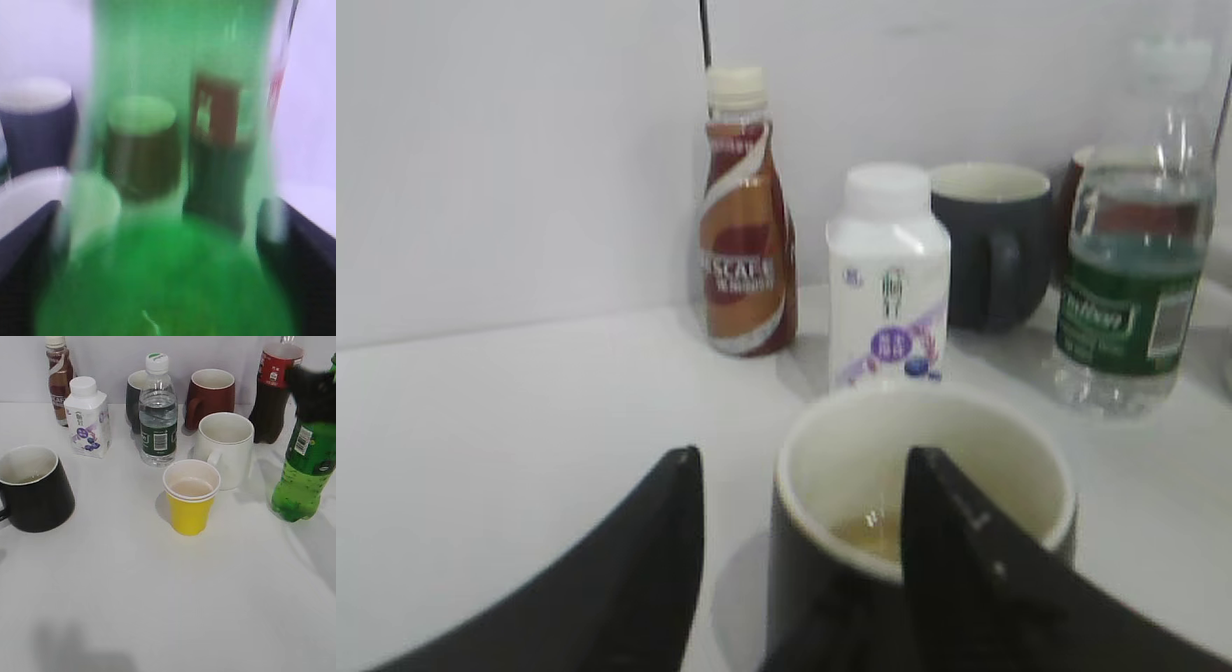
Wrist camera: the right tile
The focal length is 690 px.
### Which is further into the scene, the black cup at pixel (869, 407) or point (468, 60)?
point (468, 60)

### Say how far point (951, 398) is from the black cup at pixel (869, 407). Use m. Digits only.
0.025

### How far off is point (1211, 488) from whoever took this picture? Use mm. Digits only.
298

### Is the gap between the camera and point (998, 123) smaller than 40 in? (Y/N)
Y

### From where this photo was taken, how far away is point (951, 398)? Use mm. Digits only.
212

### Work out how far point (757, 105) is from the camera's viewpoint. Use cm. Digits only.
36.5

